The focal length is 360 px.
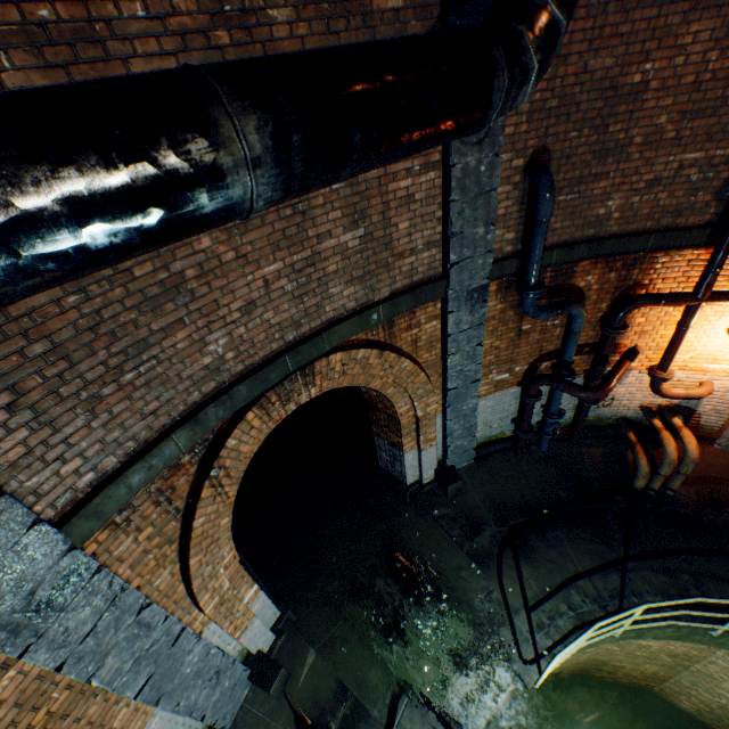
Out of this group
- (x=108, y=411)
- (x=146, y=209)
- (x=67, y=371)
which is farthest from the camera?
(x=108, y=411)

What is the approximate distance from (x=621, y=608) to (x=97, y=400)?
789 cm

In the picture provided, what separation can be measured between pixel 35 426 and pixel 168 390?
0.95 meters

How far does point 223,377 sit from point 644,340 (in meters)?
6.94

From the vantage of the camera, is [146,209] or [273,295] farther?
[273,295]

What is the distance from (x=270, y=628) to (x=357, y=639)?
1.46m

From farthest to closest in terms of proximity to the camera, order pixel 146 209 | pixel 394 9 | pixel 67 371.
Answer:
pixel 394 9 → pixel 67 371 → pixel 146 209

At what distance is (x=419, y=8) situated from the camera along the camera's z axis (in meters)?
3.30

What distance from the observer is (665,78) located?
4152 millimetres

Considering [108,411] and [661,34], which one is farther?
[661,34]

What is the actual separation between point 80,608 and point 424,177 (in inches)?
205

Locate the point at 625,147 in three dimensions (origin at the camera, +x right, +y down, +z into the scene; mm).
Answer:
(3289, -2730, 4586)

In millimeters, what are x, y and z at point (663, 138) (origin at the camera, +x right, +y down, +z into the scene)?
(3717, -2811, 4531)

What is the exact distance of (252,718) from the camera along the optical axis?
5.25 meters

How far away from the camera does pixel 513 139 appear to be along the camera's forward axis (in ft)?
14.1

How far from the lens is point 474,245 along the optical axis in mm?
4738

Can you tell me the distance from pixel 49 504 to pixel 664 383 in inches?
360

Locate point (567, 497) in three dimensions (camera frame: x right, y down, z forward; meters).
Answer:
(4.09, 2.67, 7.34)

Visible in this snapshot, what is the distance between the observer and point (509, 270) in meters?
5.28

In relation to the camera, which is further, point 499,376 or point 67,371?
point 499,376

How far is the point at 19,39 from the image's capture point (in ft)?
6.64

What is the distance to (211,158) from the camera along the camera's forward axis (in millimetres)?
1464

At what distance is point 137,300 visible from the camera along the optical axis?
291 centimetres
